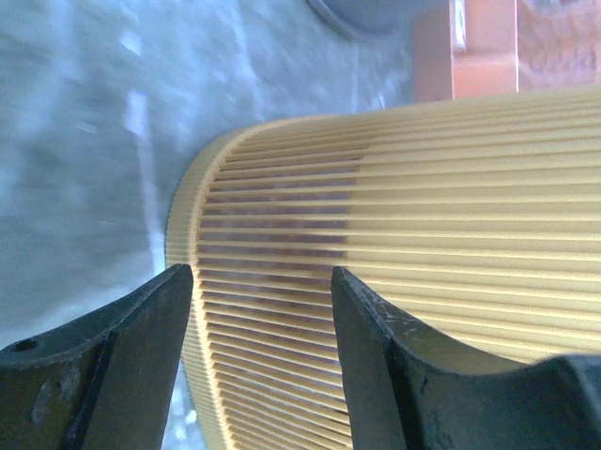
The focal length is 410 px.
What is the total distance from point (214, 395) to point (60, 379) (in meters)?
0.15

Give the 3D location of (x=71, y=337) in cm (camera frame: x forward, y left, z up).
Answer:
(7.9, 4.6, -2.3)

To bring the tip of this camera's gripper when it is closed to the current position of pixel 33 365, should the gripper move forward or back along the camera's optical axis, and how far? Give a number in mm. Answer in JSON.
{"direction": "back", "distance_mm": 92}

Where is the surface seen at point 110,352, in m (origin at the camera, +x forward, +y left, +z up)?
(0.076, 0.037, -0.025)

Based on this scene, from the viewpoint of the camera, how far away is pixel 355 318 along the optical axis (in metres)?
0.11

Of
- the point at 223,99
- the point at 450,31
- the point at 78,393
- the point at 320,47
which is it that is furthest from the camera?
the point at 450,31

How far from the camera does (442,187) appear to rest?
0.493 feet

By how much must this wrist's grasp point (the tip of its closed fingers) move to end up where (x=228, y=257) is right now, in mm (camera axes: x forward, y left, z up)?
(37, 19, 3)

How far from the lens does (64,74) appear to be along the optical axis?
170 mm

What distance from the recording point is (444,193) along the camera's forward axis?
0.15 meters

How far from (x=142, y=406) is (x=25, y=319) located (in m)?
0.10

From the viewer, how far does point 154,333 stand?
10.3cm

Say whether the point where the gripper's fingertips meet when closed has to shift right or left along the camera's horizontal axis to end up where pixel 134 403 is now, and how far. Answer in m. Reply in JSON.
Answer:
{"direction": "left", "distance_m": 0.023}

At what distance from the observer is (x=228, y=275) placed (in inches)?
7.27

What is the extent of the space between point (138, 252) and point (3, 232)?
2.32 inches

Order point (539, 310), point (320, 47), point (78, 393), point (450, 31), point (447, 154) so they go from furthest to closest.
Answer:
point (450, 31), point (320, 47), point (447, 154), point (539, 310), point (78, 393)

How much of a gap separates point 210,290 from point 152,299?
3.35 inches

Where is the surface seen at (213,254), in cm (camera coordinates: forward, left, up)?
(19.0, 4.1, -1.4)

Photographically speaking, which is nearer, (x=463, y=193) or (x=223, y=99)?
(x=463, y=193)

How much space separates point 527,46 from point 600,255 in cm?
62.0

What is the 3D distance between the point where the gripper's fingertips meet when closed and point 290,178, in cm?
5.3

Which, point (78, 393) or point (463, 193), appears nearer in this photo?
point (78, 393)

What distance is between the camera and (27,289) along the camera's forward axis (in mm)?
158

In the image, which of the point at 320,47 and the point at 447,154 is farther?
the point at 320,47

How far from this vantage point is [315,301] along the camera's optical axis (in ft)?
0.54

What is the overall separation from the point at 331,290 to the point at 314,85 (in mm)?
200

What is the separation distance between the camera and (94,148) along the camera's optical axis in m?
0.18
